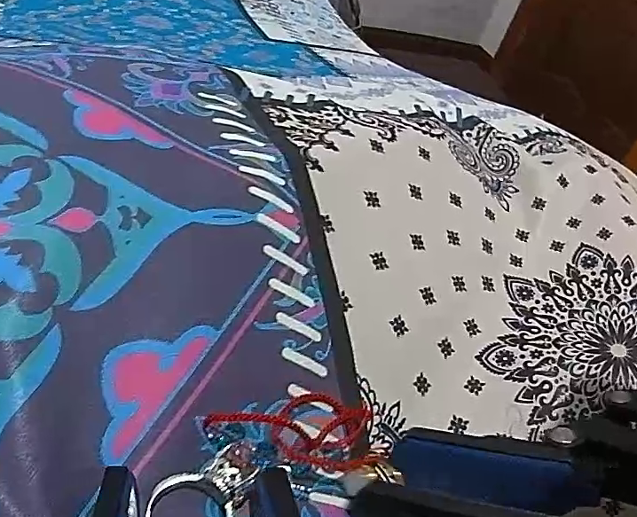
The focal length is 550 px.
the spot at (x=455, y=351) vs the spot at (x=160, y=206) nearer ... The spot at (x=160, y=206)
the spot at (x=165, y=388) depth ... 4.9 inches
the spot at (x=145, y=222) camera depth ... 5.6 inches
